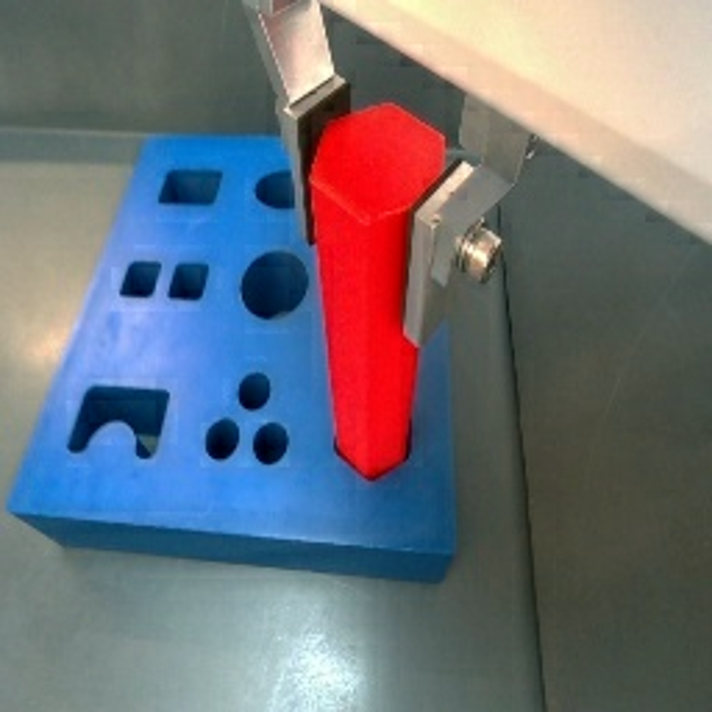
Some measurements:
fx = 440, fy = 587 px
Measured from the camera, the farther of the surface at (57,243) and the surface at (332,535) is the surface at (57,243).
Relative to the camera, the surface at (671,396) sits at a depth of 22.6 centimetres.
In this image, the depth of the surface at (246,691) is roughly 22.4 centimetres.
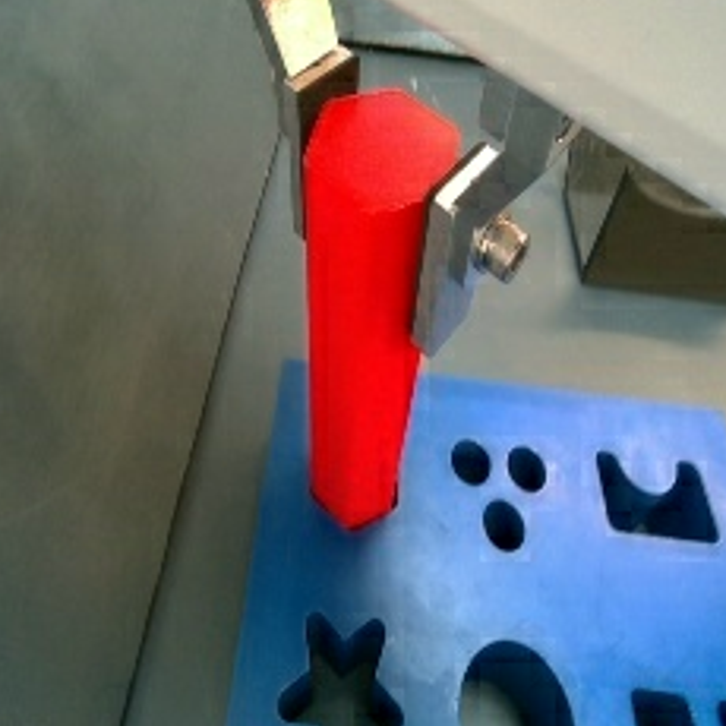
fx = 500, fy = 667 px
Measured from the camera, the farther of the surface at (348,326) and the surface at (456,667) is the surface at (456,667).
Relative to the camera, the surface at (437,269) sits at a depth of 12.3 centimetres.
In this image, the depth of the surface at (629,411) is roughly 25.5 centimetres.
